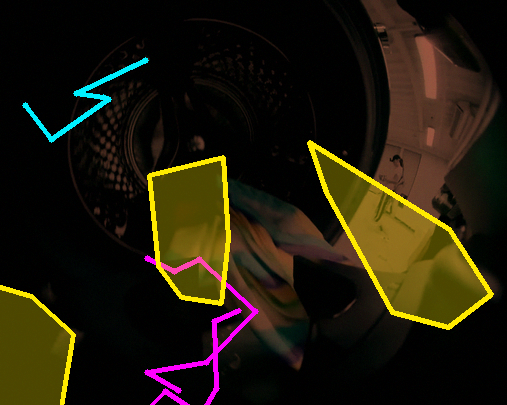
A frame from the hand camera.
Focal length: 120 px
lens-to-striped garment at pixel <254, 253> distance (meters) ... 0.12
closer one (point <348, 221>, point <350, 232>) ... point <348, 221>
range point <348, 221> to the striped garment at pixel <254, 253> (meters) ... 0.22
